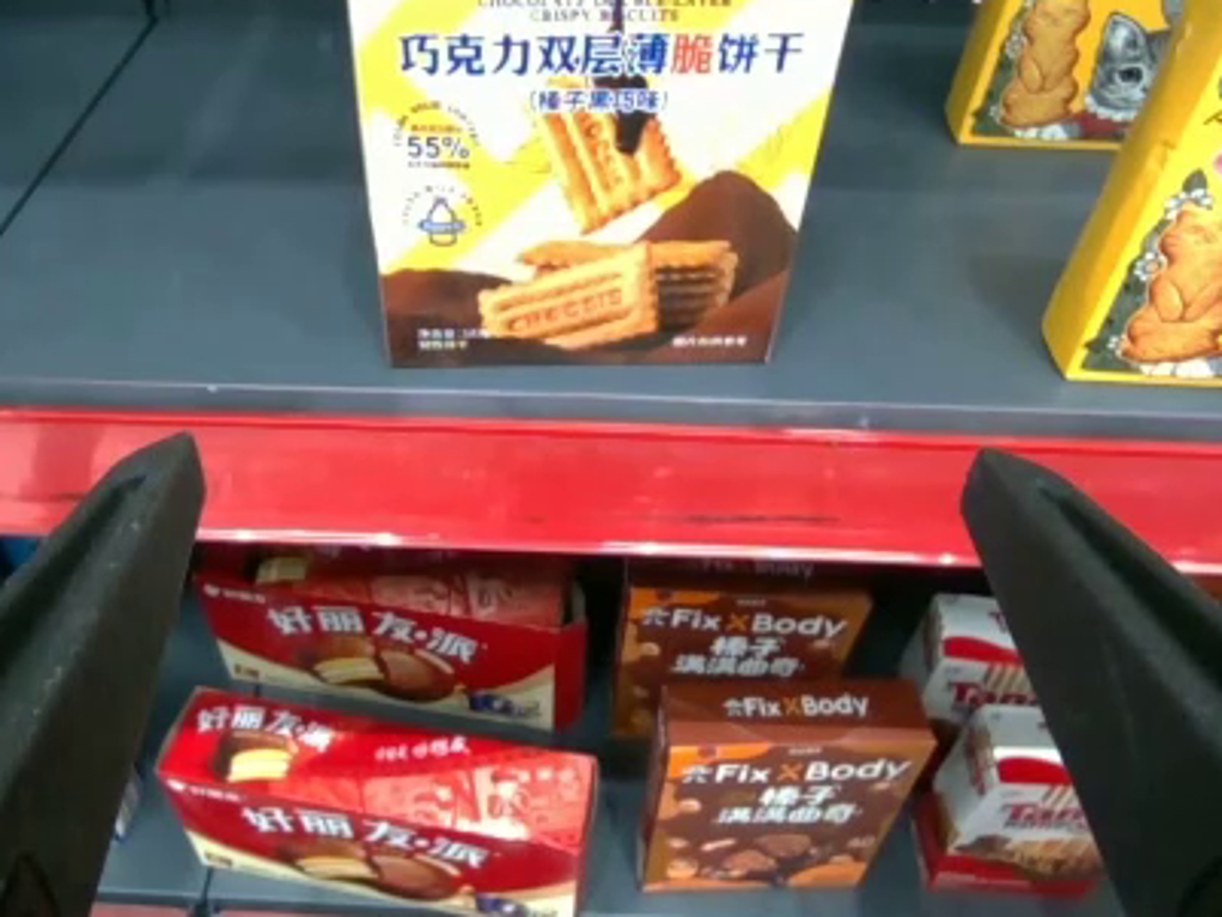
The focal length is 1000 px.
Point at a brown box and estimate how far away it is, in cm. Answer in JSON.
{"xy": [784, 760], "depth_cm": 50.9}
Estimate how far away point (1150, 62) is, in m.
0.371
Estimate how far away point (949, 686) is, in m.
0.588
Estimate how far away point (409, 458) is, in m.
0.303
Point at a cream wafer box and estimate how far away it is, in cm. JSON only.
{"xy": [595, 86], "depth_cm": 24.4}
